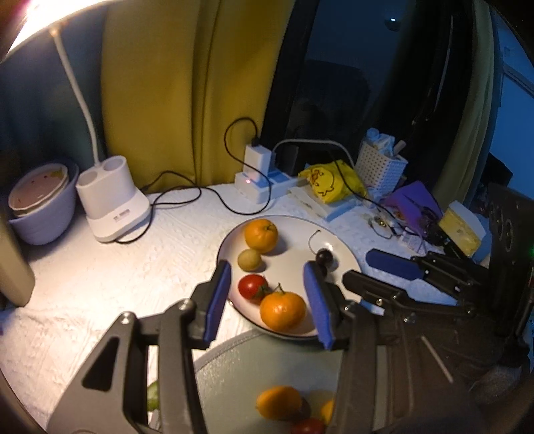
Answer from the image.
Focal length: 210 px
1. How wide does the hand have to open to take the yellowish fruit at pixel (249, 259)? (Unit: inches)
1.0
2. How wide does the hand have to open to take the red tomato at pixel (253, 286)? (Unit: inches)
1.1
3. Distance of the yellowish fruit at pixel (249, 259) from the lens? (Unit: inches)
8.9
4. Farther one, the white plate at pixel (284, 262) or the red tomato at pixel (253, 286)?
white plate
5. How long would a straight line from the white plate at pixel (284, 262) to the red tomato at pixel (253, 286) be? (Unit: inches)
3.0
